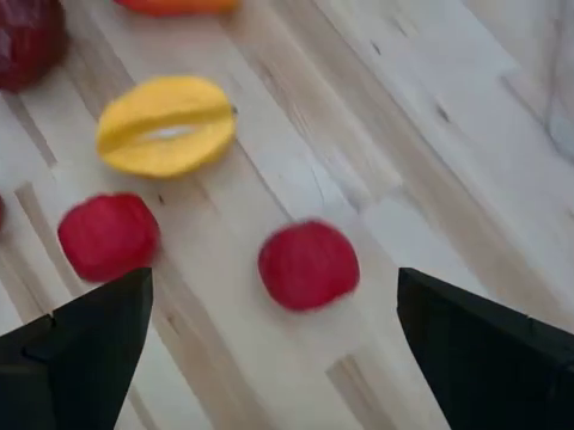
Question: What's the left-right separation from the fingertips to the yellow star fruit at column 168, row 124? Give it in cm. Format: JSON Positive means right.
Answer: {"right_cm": -6.0}

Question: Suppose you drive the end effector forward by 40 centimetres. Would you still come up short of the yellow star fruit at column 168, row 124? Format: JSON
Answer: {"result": false}

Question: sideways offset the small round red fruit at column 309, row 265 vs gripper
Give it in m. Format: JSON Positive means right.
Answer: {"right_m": 0.032}

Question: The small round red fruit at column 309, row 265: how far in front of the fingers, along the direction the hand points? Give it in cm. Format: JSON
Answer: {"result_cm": 11.5}

